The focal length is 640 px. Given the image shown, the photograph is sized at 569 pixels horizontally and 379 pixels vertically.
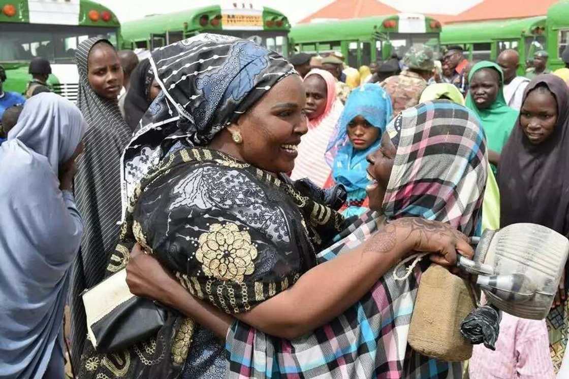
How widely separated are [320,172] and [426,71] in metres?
2.25

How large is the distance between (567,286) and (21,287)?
2682 millimetres

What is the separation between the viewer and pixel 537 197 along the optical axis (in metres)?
3.61

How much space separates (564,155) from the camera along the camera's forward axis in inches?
142

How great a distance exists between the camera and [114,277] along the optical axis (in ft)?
5.79

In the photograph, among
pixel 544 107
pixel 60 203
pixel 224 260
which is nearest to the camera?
pixel 224 260

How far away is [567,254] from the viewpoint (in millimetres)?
1382

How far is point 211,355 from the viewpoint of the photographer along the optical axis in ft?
5.34

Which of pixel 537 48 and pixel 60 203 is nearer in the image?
pixel 60 203

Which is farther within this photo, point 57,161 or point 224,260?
point 57,161

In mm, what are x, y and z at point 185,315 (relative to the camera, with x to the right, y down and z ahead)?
(-249, 316, 1600)

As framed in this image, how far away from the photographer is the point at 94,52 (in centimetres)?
380

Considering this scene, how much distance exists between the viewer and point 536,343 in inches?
127

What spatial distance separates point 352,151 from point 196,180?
244cm

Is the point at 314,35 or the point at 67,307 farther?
the point at 314,35

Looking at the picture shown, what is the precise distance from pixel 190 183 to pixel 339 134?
265 centimetres

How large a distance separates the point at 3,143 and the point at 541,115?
2.86 metres

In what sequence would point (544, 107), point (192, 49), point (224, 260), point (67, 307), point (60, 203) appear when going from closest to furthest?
point (224, 260), point (192, 49), point (60, 203), point (544, 107), point (67, 307)

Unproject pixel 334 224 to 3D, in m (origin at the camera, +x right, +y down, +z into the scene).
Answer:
(0.15, 0.10, 1.86)

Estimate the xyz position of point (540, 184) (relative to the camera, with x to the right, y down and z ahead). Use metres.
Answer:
(1.44, -0.03, 3.60)

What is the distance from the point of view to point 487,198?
358 cm

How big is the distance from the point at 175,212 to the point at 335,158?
102 inches

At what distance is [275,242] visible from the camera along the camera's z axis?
1438 mm
